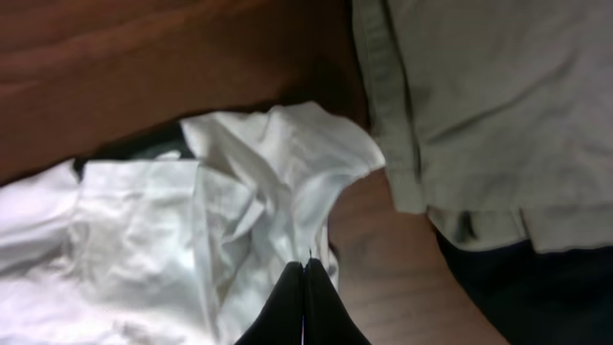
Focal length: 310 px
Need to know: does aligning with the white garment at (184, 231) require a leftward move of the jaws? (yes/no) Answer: yes
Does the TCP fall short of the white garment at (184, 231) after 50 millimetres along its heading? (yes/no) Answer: yes
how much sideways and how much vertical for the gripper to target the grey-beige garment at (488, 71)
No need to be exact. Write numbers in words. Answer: ninety-six millimetres right and fifty-two millimetres up
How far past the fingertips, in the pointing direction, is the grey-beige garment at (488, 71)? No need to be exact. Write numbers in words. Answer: ninety-seven millimetres
